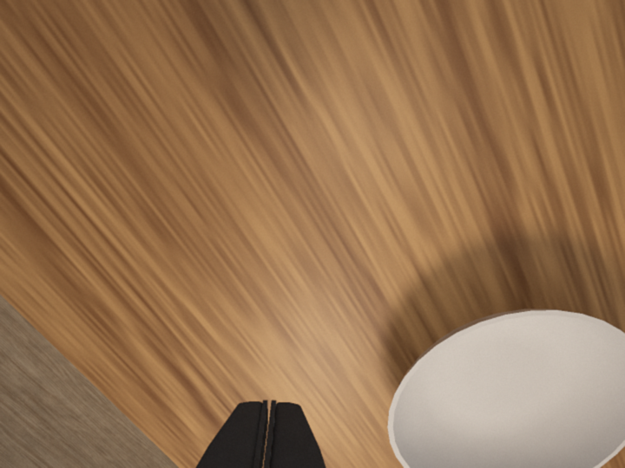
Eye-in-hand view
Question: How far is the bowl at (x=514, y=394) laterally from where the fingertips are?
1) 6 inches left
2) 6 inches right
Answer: 2)

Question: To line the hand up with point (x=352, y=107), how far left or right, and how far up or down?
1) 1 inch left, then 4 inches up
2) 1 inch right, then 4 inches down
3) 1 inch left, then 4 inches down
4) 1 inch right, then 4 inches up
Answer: 4)

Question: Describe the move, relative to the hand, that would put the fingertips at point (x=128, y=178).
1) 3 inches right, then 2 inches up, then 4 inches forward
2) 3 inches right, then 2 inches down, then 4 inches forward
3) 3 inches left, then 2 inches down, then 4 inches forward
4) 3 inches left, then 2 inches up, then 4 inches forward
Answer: 4)

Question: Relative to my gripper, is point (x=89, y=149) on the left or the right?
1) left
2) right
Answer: 1)

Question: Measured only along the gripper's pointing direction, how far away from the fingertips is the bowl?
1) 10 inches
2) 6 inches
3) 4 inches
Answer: 3)

